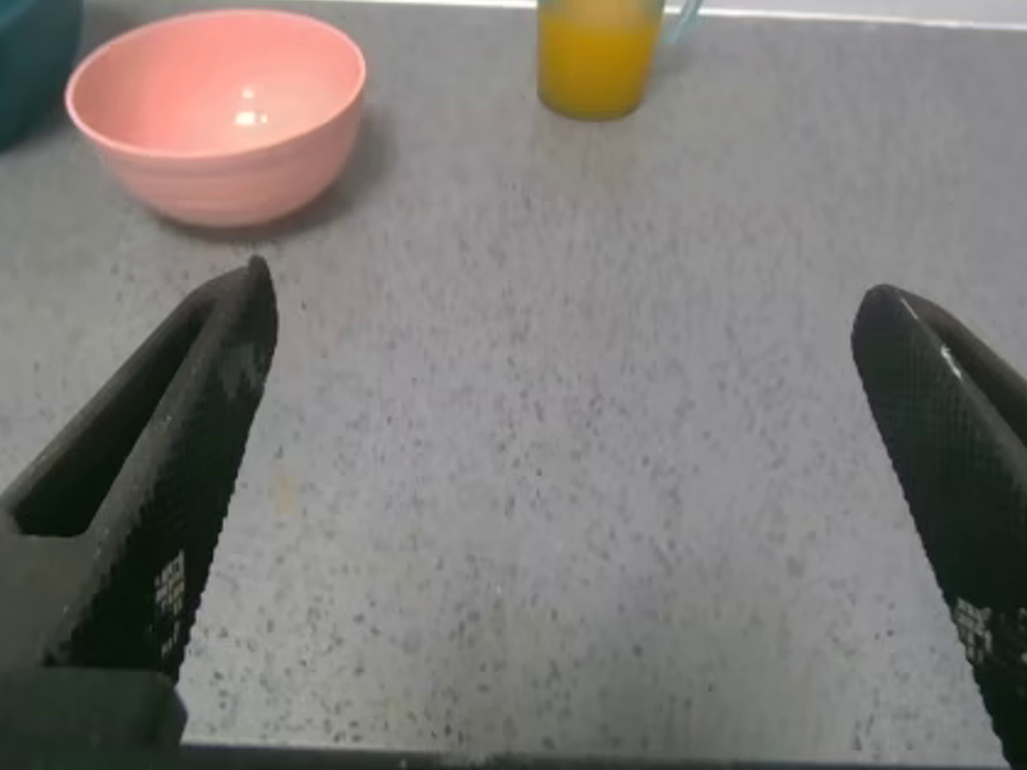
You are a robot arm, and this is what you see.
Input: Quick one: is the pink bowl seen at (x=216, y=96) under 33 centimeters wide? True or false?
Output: True
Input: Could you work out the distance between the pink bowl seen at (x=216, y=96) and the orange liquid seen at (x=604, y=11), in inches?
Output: 9.2 inches
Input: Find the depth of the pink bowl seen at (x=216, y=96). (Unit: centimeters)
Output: 46.7 centimeters
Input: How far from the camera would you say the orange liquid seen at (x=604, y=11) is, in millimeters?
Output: 464 millimeters
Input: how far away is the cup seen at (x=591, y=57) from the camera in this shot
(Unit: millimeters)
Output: 486 millimeters
